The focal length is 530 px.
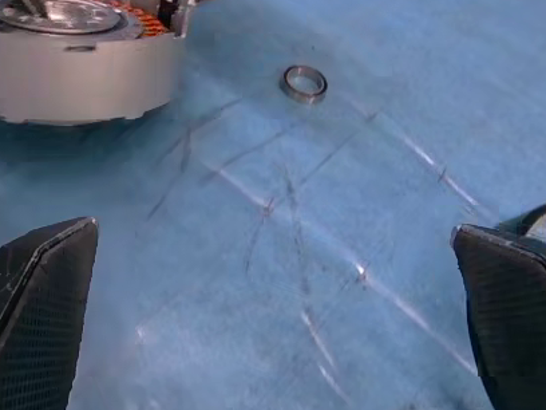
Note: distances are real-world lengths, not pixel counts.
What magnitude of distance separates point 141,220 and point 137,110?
0.036 metres

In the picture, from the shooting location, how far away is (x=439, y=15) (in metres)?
0.291

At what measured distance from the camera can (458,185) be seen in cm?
21.5

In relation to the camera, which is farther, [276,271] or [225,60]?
[225,60]

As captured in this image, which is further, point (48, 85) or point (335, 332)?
point (335, 332)

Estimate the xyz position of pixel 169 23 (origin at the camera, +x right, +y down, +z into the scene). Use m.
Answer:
(-0.037, -0.065, 0.184)

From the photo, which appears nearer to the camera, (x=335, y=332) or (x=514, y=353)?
(x=514, y=353)

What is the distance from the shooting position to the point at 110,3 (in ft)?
0.621

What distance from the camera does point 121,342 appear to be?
0.147 metres

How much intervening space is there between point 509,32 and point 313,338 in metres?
0.221

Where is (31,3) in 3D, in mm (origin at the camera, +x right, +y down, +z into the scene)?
(-77, -65, 159)

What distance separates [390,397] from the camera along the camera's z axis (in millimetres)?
158

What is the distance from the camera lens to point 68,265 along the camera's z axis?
0.273 ft

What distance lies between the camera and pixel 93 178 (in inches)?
6.90

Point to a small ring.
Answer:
(303, 81)

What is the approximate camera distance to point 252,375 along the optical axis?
15.1 cm

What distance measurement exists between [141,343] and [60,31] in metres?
0.097

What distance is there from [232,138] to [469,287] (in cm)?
11.8
